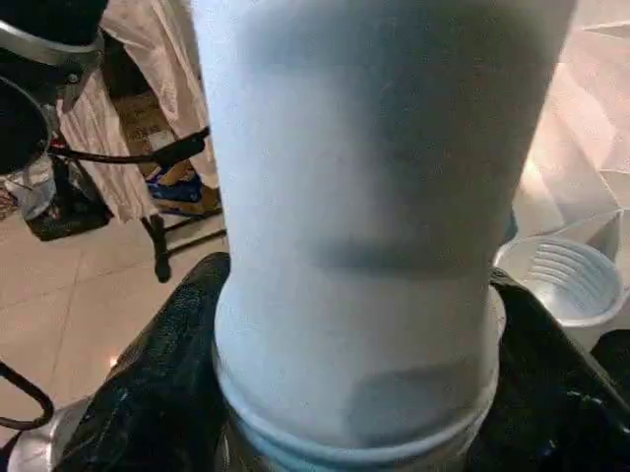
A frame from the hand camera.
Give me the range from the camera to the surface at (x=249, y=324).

2.6 in

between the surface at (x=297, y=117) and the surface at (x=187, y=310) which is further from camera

The surface at (x=187, y=310)

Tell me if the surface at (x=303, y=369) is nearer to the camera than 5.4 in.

Yes

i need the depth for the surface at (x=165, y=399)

2.4 in

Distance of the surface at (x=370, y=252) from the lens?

2.1 in

